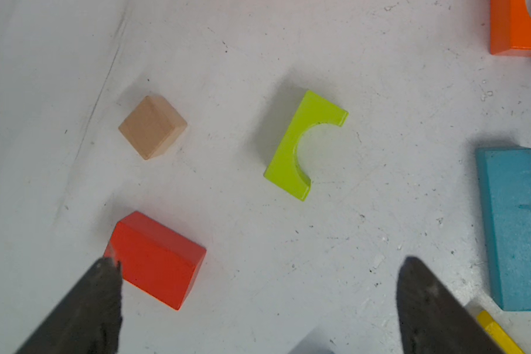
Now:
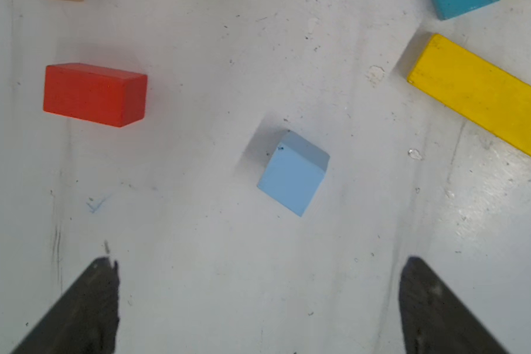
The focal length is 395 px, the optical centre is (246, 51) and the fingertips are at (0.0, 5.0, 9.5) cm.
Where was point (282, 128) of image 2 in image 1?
[326, 349]
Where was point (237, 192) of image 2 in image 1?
out of view
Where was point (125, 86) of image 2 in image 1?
[188, 266]
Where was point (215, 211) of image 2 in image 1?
out of view
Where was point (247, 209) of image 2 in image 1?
out of view
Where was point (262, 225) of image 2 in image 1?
out of view
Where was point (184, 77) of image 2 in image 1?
[243, 265]
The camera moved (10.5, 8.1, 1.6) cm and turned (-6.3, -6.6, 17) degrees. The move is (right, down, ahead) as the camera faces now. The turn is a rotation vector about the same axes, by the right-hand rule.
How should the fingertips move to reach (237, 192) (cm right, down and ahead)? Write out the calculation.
Same point in image 1: out of view, so can't triangulate
Depth ≈ 25.9 cm
Right of the camera ≈ -0.7 cm
Down from the camera ≈ 8.7 cm
From the fingertips = (right, down, depth) - fingertips = (-0.7, 8.7, 25.9) - (0.0, 5.0, 9.5) = (-0.7, 3.7, 16.4) cm
Between the fingers? no
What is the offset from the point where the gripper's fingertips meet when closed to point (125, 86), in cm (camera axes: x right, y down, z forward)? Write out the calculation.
Same point in image 1: (188, 266)
Lens distortion: small
Without the rotation = (188, 266) rotated by (6.3, 6.6, -17) degrees = (291, 213)
Disparity in x = 291 - 125 = 166 px
Pixels from centre = 291 - 246 = 45 px
Depth = (focal length × move right - pixels from centre × move ahead) / disparity = (395 × 10.5 - 45 × 1.6) / 166 = (4147.5 - 72) / 166 = 4075.5 / 166 = 24.6 cm
Right of the camera ≈ -7.6 cm
Down from the camera ≈ 2.0 cm
From the fingertips = (right, down, depth) - fingertips = (-7.6, 2.0, 24.6) - (0.0, 5.0, 9.5) = (-7.6, -3.0, 15.1) cm
Between the fingers? no
